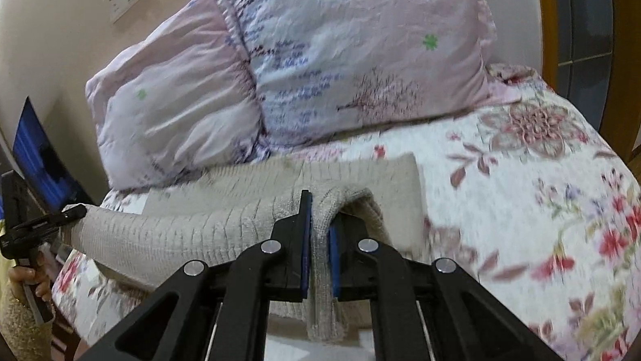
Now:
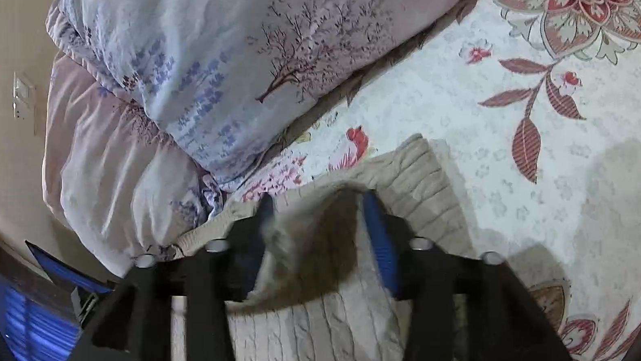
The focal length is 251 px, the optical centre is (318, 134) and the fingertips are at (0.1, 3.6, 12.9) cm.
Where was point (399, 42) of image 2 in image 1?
[419, 116]
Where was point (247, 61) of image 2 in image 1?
[345, 86]
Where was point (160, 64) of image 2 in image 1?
[294, 56]
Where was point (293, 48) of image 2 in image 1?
[370, 93]
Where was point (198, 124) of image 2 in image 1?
[293, 101]
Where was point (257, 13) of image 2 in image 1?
[365, 67]
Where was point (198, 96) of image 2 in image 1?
[306, 87]
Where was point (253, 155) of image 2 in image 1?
[308, 138]
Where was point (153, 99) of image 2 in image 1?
[273, 71]
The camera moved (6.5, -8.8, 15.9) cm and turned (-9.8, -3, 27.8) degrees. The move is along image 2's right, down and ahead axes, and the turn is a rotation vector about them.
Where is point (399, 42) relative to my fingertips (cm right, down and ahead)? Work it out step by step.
Same point in image 1: (419, 116)
Lens distortion: small
Without the rotation = (419, 116) rotated by (9.8, 3, -27.8) degrees = (407, 21)
Disparity in y = 21 - 42 = -21 px
Pixels from centre = 21 - 134 = -113 px
Depth = (focal length * move down - pixels from centre * move ahead) / disparity = (251 * (-8.8) - (-113) * 15.9) / (-21) = (-2208.8 - (-1796.7)) / (-21) = -412.1 / (-21) = 19.6 cm
Right of the camera ~ 6.8 cm
Down from the camera ~ -7.8 cm
From the fingertips = (right, down, depth) - fingertips = (6.8, -7.8, 19.6) - (0.1, 3.6, 12.9) = (6.7, -11.4, 6.7) cm
If I closed now, would that point be between the fingertips? no
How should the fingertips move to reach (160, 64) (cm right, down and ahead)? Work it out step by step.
Same point in image 1: (294, 56)
Lens distortion: too large to triangulate
Depth by eye ~ 19.5 cm
Right of the camera ~ -14.9 cm
Down from the camera ~ -6.5 cm
From the fingertips = (right, down, depth) - fingertips = (-14.9, -6.5, 19.5) - (0.1, 3.6, 12.9) = (-15.0, -10.1, 6.6) cm
If I closed now, would that point be between the fingertips? no
